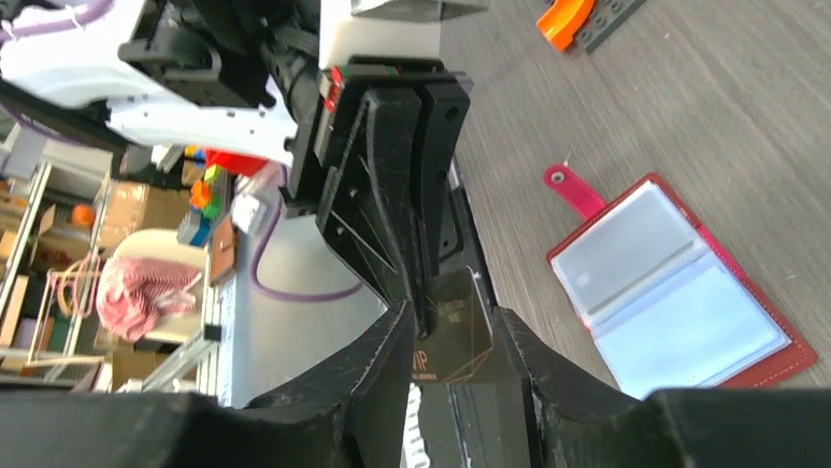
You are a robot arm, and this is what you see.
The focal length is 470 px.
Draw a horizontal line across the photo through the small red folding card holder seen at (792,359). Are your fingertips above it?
Yes.
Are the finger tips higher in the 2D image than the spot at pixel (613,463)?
Yes.
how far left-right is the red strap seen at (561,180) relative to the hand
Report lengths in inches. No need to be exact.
Looks like 3 inches to the right.
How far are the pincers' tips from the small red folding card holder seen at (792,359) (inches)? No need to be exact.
It measures 9 inches.
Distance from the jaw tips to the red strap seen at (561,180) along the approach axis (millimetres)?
The red strap seen at (561,180) is 193 millimetres ahead.
